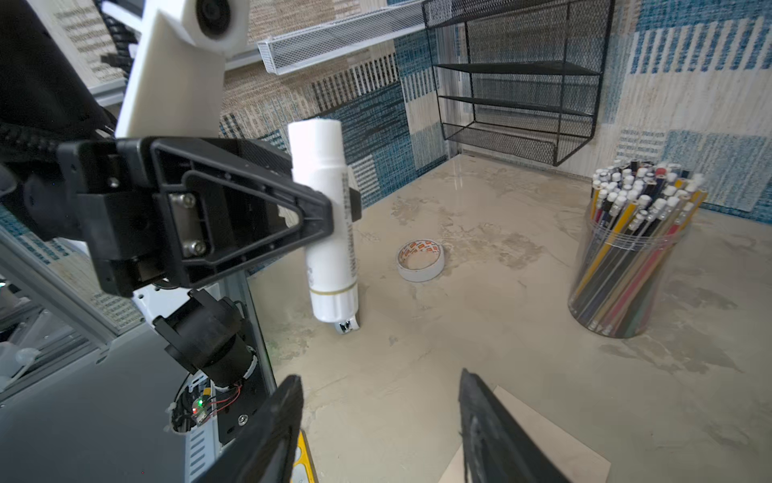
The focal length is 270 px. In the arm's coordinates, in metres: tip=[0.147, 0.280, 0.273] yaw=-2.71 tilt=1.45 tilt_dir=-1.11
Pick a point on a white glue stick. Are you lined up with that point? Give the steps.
White glue stick: at (320, 170)
Going straight down, the gripper lands: below the image
Gap right in the image: about -0.011 m
Gap up in the image: about 0.064 m
Image right, in the arm's axes = (cos(yaw), sin(yaw)) = (cos(-2.71), sin(-2.71)) = (-0.908, -0.418)
Image up, in the arm's axes = (-sin(yaw), cos(yaw)) = (0.418, -0.908)
Move = gap right * image right + gap up * image up = -0.011 * (-0.908, -0.418) + 0.064 * (0.418, -0.908) = (0.037, -0.054) m
New position = tip + move = (0.147, 0.280) + (0.037, -0.054) = (0.184, 0.226) m
Distance to move = sqrt(0.037^2 + (-0.054)^2) = 0.065 m
Lined up (within 0.02 m)? 0.065 >= 0.02, so no
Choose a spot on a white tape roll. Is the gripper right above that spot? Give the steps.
White tape roll: at (424, 274)
Going straight down, the gripper lands: below the image
Gap right in the image: about 0.025 m
Gap up in the image: about 0.318 m
Image right, in the arm's axes = (cos(yaw), sin(yaw)) = (cos(-2.71), sin(-2.71)) = (-0.908, -0.418)
Image up, in the arm's axes = (-sin(yaw), cos(yaw)) = (0.418, -0.908)
Move = gap right * image right + gap up * image up = 0.025 * (-0.908, -0.418) + 0.318 * (0.418, -0.908) = (0.110, -0.299) m
New position = tip + move = (0.147, 0.280) + (0.110, -0.299) = (0.257, -0.019) m
Distance to move = sqrt(0.110^2 + (-0.299)^2) = 0.319 m
Lined up (within 0.02 m)? 0.319 >= 0.02, so no
